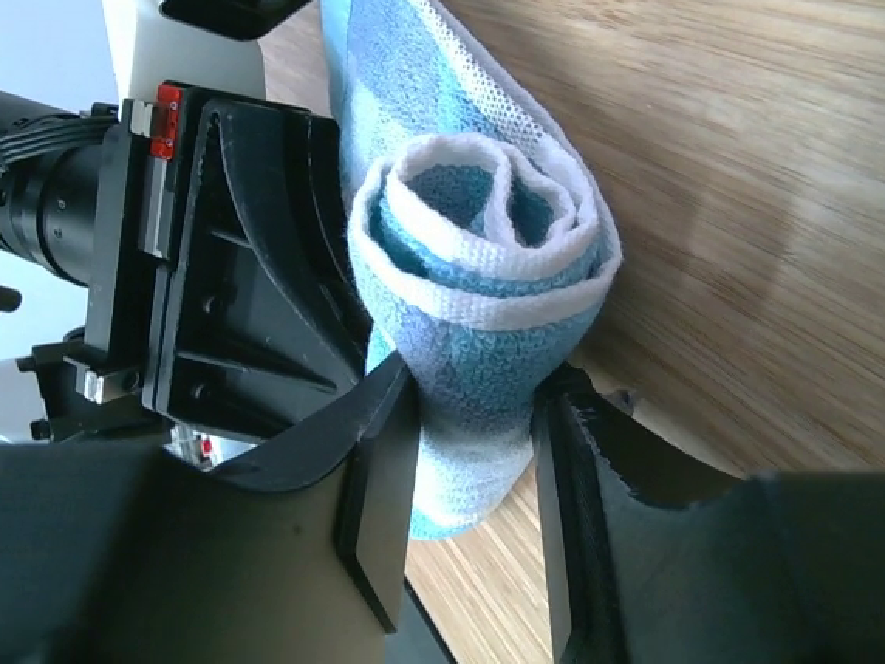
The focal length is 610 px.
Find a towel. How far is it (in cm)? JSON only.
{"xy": [451, 253], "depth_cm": 10.6}
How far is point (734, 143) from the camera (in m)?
0.10
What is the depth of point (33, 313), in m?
0.68
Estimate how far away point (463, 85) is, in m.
0.14
